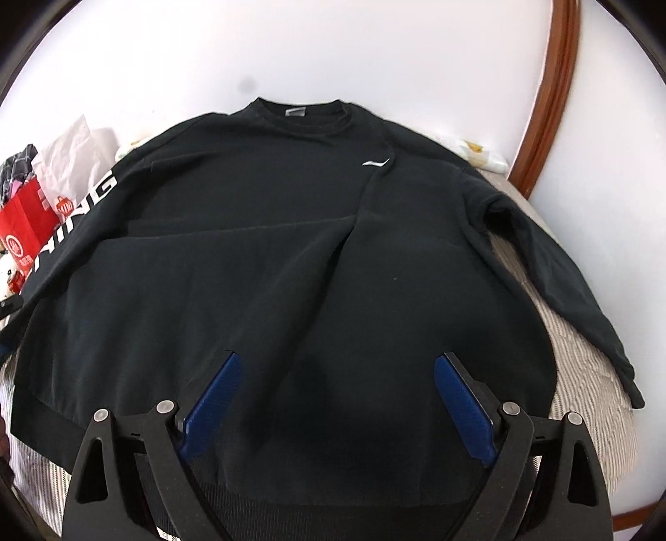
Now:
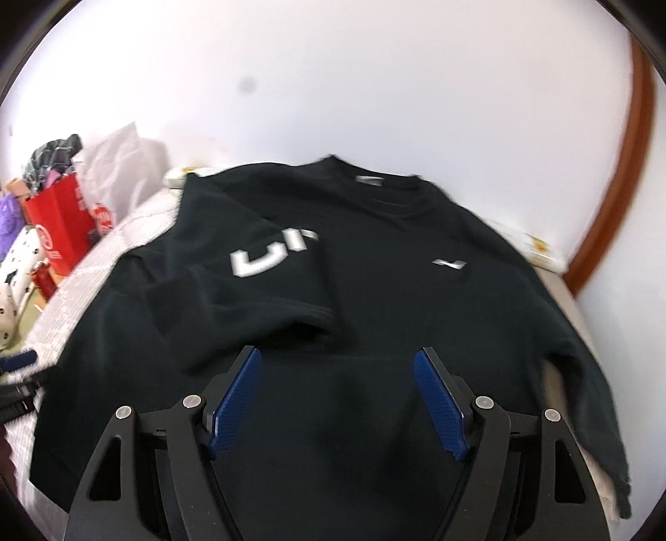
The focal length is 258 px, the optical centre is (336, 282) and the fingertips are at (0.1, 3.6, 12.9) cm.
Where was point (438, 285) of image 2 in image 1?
[369, 183]
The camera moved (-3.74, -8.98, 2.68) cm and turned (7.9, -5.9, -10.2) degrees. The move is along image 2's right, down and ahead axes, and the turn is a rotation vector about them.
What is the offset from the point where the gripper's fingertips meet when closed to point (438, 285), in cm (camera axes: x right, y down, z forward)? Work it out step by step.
Same point in image 1: (369, 183)
Lens distortion: too large to triangulate
Depth by eye ~ 31.7 cm
Right of the camera ~ 13.4 cm
Down from the camera ~ 0.3 cm
Offset = (right, down, depth) - fingertips = (13.4, 0.3, 31.7) - (0.1, 3.6, 12.9) = (13.3, -3.3, 18.8) cm
If I closed now, would that point be between the fingertips? no
